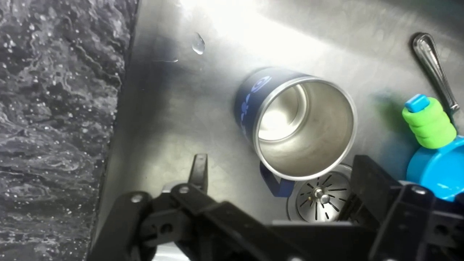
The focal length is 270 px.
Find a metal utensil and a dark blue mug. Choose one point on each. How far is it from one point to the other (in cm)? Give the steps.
Metal utensil: pixel (431, 65), depth ≈ 30.7 cm
Dark blue mug: pixel (250, 105), depth ≈ 23.1 cm
Gap across the image ≈ 22.1 cm
Depth gap = 30.7 - 23.1 = 7.6 cm
Total distance = √(gap across the image² + depth gap²) = √(22.1² + 7.6²) = 23.4 cm
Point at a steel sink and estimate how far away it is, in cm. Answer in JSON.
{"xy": [156, 160], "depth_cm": 30.4}
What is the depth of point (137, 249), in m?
0.08
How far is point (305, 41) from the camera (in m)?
0.29
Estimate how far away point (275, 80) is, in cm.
22.6
